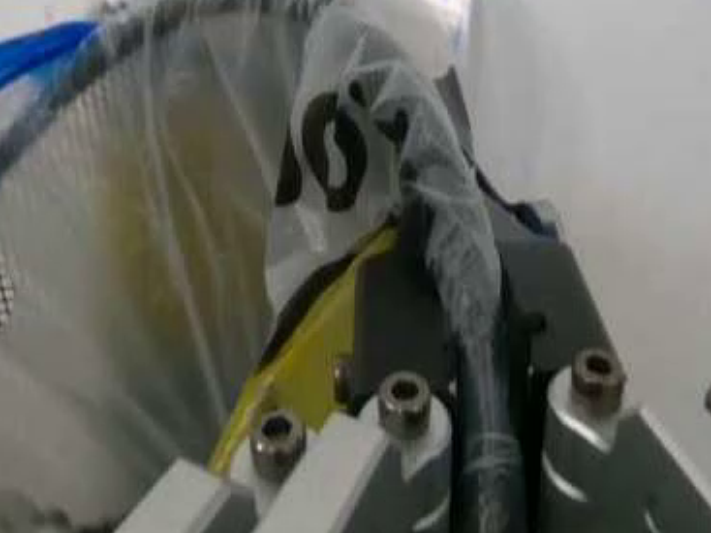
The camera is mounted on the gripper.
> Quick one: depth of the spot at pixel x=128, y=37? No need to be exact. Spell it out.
Seventeen centimetres.
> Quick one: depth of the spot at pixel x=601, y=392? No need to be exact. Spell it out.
Nine centimetres.
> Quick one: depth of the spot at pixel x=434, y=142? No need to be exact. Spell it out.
Eleven centimetres.
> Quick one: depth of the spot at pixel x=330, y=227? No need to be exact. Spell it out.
Thirteen centimetres.
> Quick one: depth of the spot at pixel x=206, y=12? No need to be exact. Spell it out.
Sixteen centimetres.
